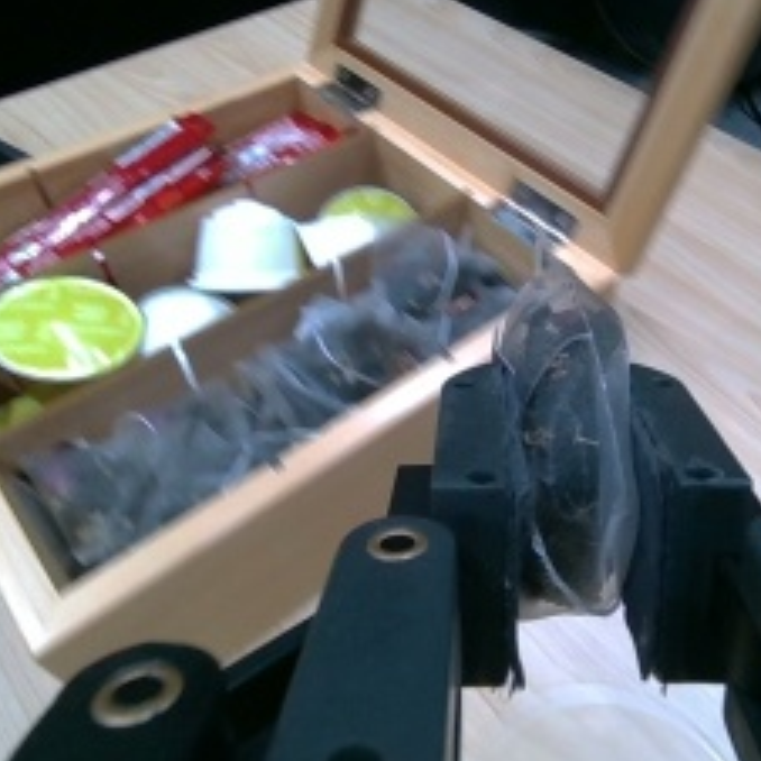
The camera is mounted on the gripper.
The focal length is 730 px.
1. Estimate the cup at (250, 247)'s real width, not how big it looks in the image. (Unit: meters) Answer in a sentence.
I'd estimate 0.040 metres.
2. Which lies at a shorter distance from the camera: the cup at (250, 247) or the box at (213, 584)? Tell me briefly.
The box, by the look of it.
